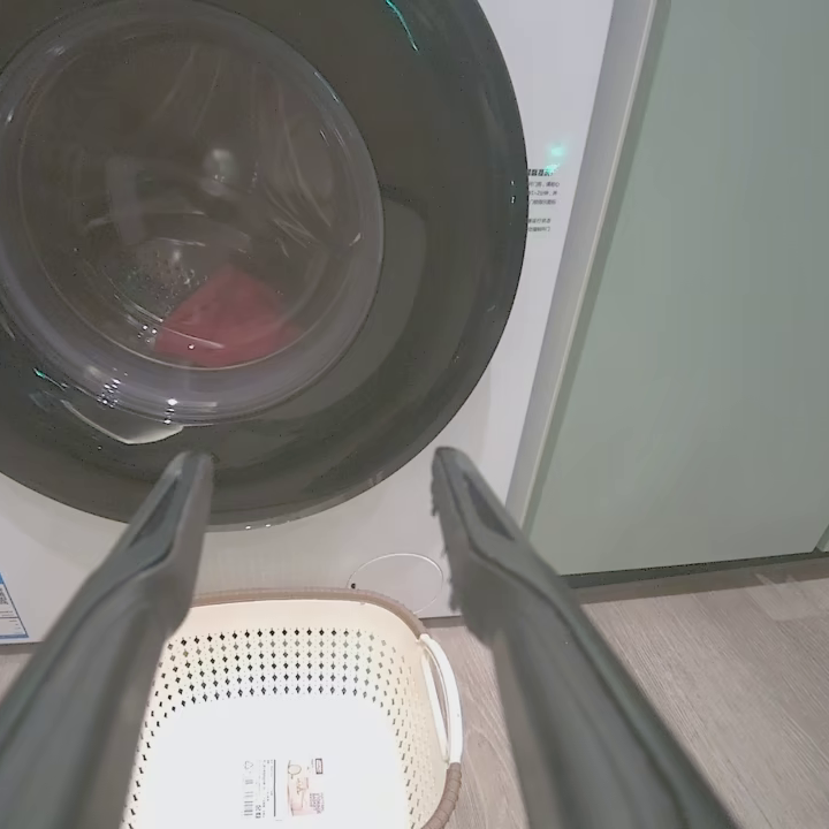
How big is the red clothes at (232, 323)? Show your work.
Actual size ≈ 9.8 cm
Edges: (190, 361), (272, 290)
Apparent size = √((272 − 190)² + (361 − 290)²) = 108 px
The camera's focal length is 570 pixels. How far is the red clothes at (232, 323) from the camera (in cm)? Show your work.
Distance from the camera = focal length × actual size ÷ apparent size = 570 × 9.8 ÷ 108 = 51.7 cm
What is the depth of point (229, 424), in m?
0.49
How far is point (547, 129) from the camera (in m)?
0.40
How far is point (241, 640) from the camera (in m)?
0.58
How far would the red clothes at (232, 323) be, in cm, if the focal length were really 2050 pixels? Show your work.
Distance from the camera = focal length × actual size ÷ apparent size = 2050 × 9.8 ÷ 108 = 186.0 cm
